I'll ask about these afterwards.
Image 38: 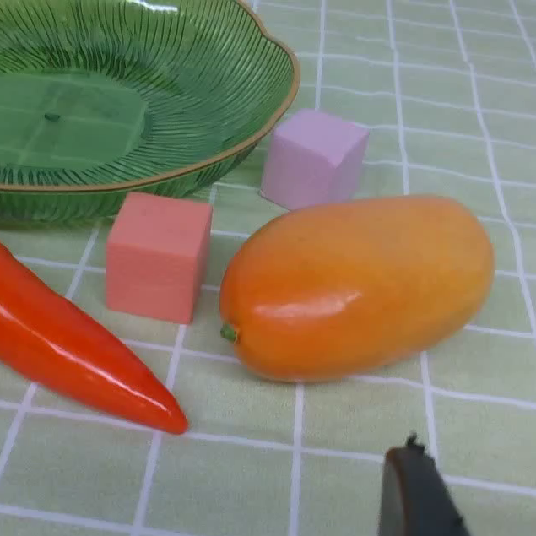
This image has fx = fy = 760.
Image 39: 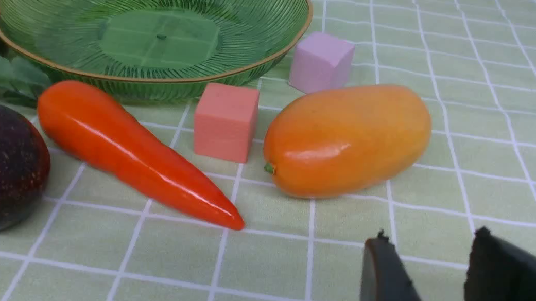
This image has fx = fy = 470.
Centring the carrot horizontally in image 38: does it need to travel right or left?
right

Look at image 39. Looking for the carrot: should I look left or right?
left

